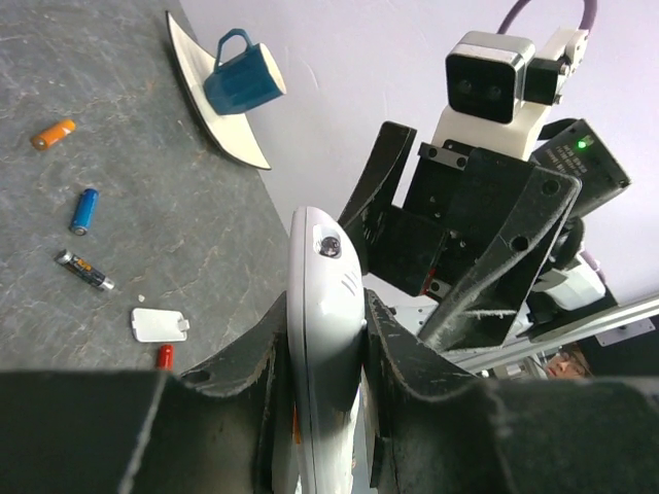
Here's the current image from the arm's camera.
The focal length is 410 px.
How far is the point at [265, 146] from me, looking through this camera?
Around 0.788m

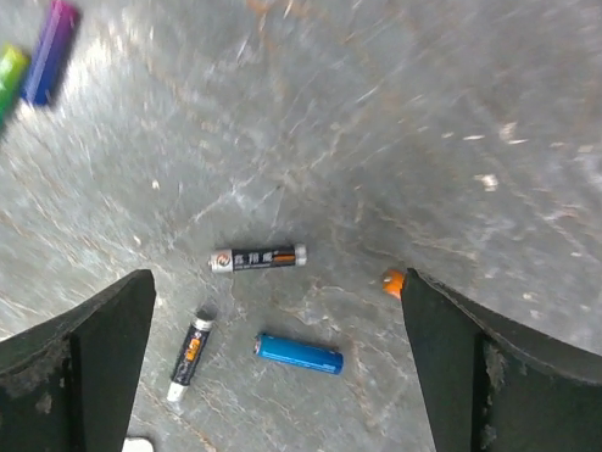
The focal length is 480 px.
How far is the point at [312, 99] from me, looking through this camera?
Around 0.210m

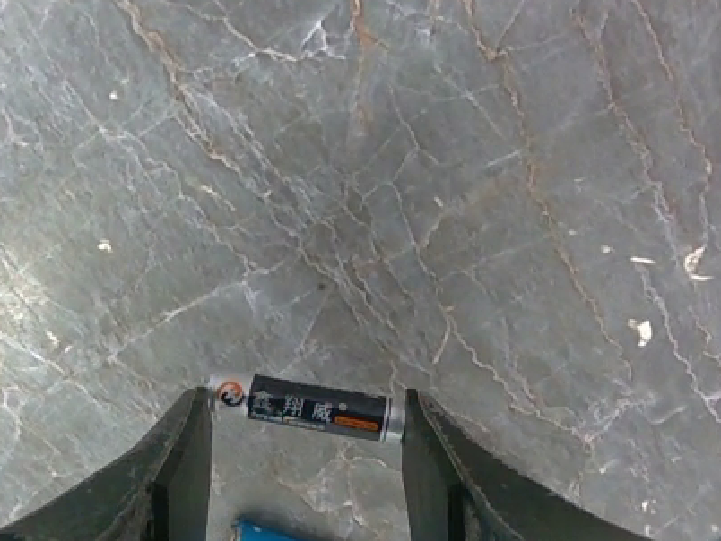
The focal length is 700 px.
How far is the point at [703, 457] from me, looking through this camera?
Around 0.236m

